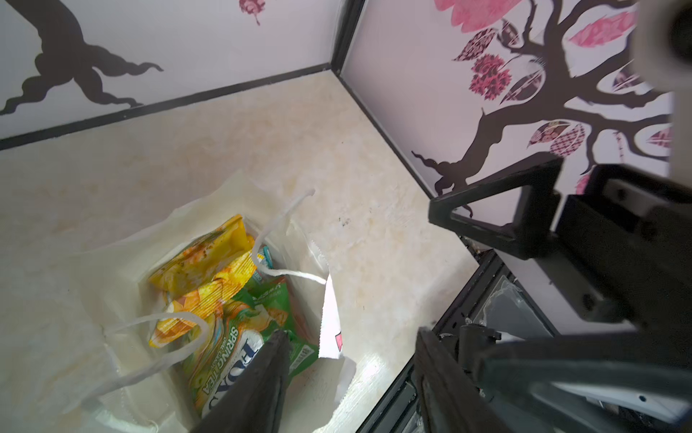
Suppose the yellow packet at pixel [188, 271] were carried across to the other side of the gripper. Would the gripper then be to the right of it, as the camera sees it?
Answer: No
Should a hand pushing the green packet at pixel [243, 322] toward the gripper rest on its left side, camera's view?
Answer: Yes
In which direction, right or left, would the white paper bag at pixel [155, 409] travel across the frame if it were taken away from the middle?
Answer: Left
